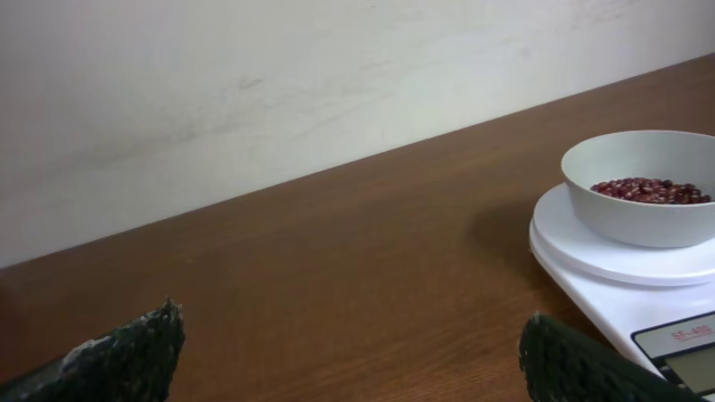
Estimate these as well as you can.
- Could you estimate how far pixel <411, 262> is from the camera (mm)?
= 372
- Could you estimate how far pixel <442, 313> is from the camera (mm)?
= 308
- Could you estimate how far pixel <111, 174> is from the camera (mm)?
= 575
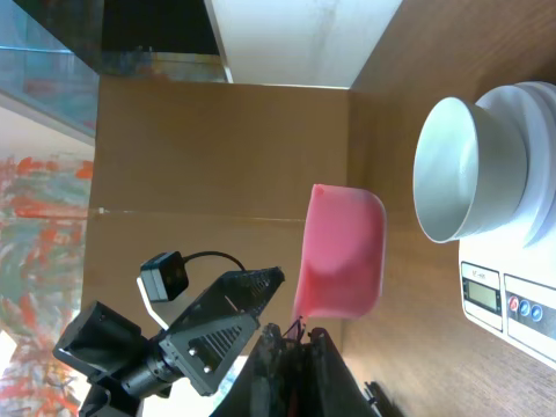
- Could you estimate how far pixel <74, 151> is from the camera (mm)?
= 2480
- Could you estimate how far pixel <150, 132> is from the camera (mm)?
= 1154
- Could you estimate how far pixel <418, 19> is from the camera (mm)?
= 599
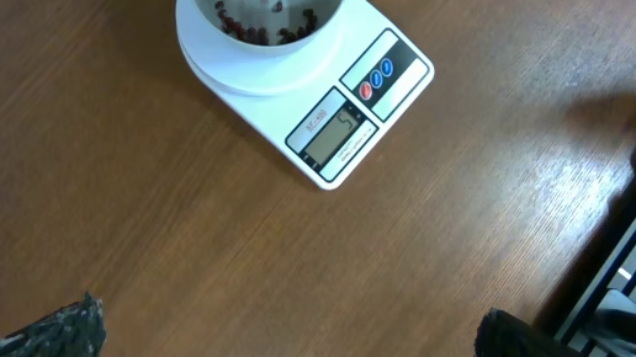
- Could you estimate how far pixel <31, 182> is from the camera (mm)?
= 344
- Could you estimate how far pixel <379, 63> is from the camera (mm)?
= 362
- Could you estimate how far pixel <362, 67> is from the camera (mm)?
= 360
